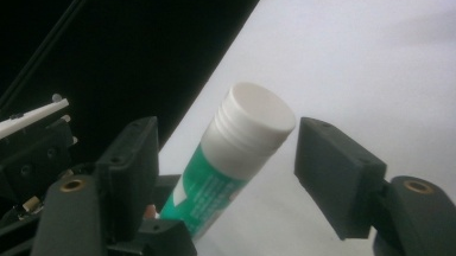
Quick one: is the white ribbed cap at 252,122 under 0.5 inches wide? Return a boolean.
False
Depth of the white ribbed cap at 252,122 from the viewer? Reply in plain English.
In this image, the depth of the white ribbed cap at 252,122 is roughly 0.087 meters.
